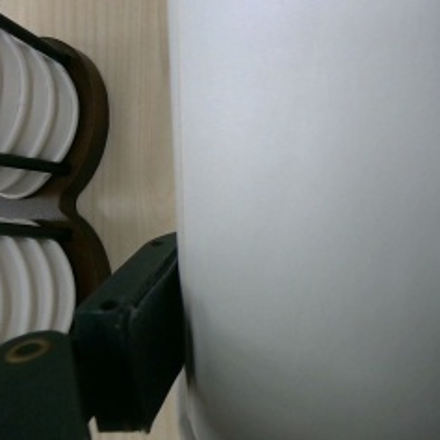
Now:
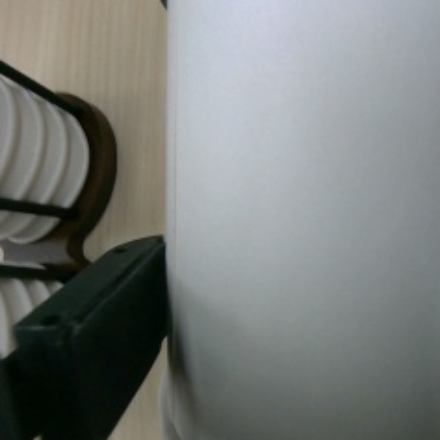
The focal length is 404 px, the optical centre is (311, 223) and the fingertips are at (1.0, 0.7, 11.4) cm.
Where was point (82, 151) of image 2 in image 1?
[71, 101]
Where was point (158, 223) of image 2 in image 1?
[153, 180]
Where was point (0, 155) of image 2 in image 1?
out of view
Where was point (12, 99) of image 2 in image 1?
out of view
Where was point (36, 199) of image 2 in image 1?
[24, 152]
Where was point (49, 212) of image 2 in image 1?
[39, 167]
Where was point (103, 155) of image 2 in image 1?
[93, 106]
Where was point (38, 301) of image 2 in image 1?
[31, 260]
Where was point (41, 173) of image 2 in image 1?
[28, 125]
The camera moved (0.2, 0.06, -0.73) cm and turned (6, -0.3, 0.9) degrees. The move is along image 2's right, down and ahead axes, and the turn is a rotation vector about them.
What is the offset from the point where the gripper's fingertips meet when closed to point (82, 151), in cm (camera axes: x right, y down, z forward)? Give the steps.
In image 1: (71, 101)
Lens distortion: small
Corrected for the turn = (71, 101) rotated by (-6, 0.3, -0.9) degrees = (78, 150)
Disparity in x = 78 - 82 = -4 px, too small to triangulate
Depth ≈ 23.0 cm
Right of the camera ≈ -13.2 cm
Down from the camera ≈ -4.2 cm
Offset = (right, down, depth) - fingertips = (-13.2, -4.2, 23.0) - (1.0, 0.7, 11.4) = (-14.2, -4.9, 11.6) cm
Is that point where the fingertips would close? no
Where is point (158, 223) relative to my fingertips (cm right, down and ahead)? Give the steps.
In image 1: (153, 180)
Lens distortion: small
Corrected for the turn = (153, 180) rotated by (-6, 0.3, -0.9) degrees = (156, 225)
Disparity in x = 156 - 158 = -2 px, too small to triangulate
Depth ≈ 22.6 cm
Right of the camera = (x - centre x) × depth / focal length = (158 - 311) × 22.6 / 404 = -8.6 cm
Down from the camera = (y - centre y) × depth / focal length = (223 - 223) × 22.6 / 404 = 0.0 cm
Offset = (right, down, depth) - fingertips = (-8.6, 0.0, 22.6) - (1.0, 0.7, 11.4) = (-9.6, -0.7, 11.2) cm
Is that point where the fingertips would close? no
